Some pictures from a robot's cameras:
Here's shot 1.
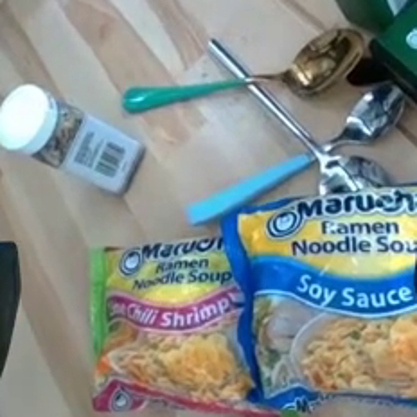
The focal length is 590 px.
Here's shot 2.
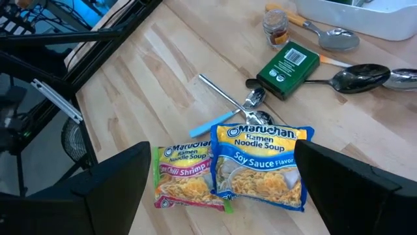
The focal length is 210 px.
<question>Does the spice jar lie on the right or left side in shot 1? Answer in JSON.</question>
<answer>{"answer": "left"}</answer>
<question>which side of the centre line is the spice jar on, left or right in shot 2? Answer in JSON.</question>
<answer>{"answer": "right"}</answer>
